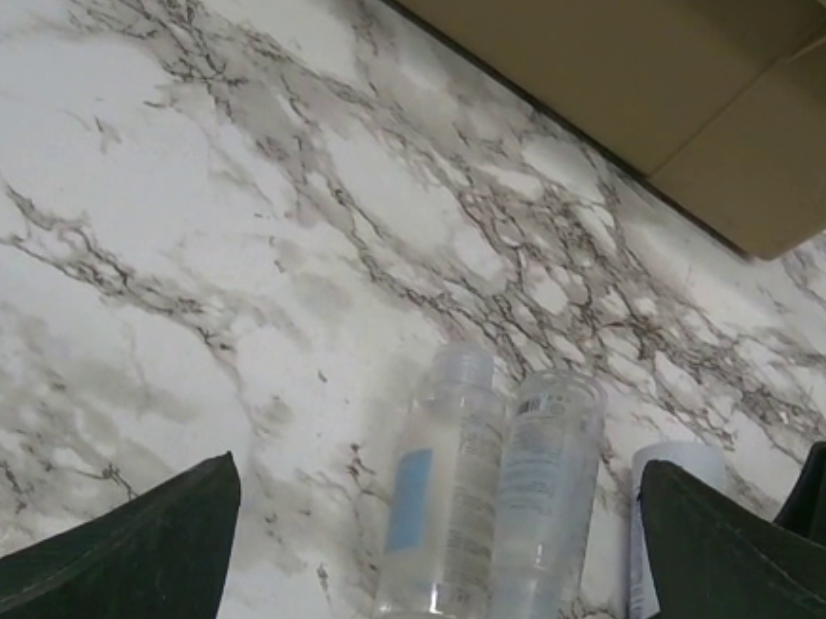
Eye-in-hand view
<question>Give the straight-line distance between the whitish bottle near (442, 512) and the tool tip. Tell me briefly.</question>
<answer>12.7 cm, roughly.</answer>
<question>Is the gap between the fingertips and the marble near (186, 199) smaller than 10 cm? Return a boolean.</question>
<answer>false</answer>
